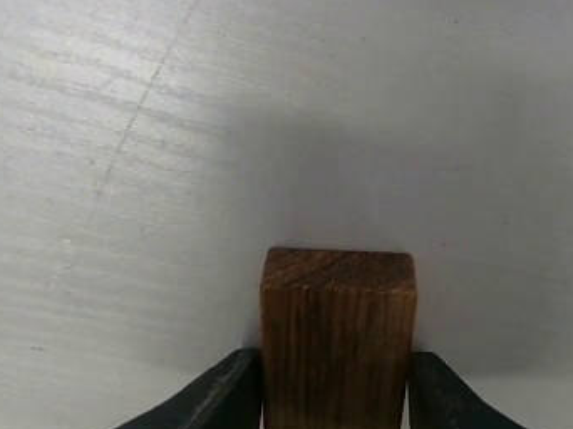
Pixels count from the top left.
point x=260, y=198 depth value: 5.1 in
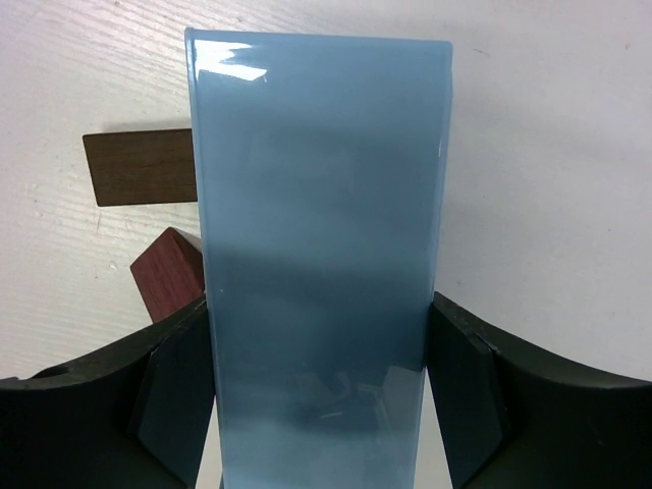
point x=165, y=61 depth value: 6.5 in
